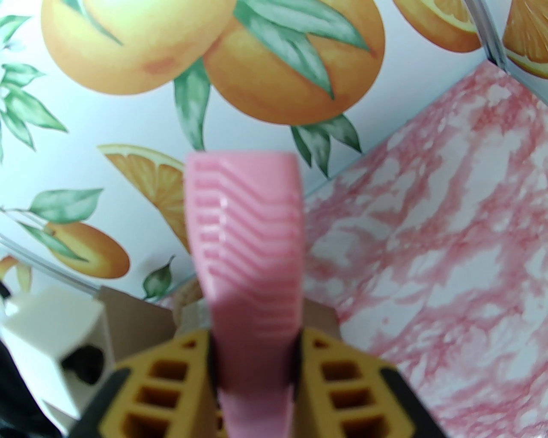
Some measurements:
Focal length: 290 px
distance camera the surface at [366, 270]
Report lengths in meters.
0.364 m

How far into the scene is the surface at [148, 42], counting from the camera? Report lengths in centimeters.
32.2 cm

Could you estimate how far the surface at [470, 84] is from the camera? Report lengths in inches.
12.9 in

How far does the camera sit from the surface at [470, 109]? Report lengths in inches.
12.6 in

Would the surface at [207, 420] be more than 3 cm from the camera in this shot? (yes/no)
yes

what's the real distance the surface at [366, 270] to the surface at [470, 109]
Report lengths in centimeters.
30.2 cm

